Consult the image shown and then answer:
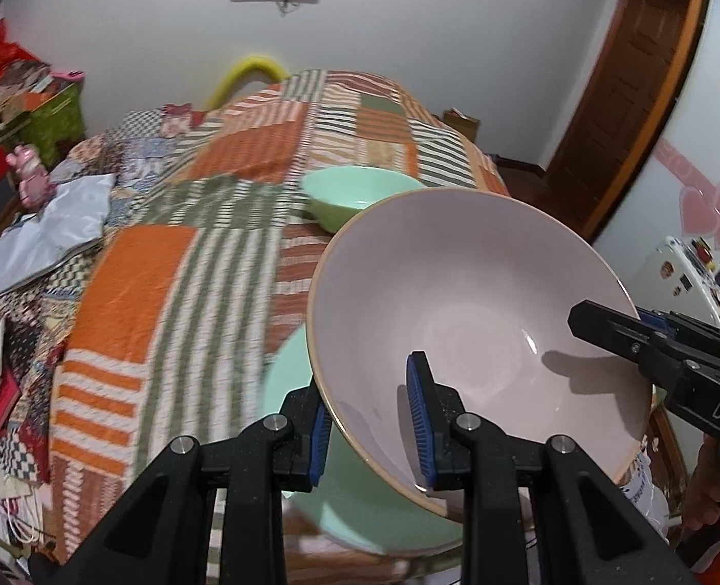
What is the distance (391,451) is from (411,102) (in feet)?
2.784

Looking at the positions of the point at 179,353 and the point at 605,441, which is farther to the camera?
the point at 179,353

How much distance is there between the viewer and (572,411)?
120 millimetres

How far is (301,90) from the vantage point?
60.7 cm

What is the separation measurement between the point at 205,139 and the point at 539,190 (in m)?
2.207

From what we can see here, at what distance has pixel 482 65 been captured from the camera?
4.548ft

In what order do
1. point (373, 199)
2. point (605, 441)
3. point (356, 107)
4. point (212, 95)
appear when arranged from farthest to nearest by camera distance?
point (212, 95) > point (356, 107) > point (373, 199) > point (605, 441)

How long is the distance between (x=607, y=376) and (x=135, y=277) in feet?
1.288

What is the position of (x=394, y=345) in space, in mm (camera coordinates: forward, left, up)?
(142, -16, -24)

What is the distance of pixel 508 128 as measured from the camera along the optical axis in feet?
5.878

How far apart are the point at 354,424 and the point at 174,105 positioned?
1112 mm

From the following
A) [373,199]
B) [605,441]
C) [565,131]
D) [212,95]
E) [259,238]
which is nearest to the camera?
[605,441]

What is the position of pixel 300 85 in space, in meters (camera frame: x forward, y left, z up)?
(0.624, 0.149, 0.490)

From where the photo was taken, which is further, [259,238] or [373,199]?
[373,199]

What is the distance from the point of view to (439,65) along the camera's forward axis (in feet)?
4.507

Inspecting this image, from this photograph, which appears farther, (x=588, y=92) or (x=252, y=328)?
(x=588, y=92)

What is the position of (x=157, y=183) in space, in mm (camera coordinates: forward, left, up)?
(491, 396, 206)

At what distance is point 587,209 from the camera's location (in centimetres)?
170.1

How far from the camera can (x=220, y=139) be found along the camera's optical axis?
49.3 centimetres

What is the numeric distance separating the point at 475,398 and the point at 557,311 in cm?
6.8

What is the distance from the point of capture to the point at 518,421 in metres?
0.131

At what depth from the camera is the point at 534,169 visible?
2115 mm

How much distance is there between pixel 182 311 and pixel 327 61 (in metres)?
1.541
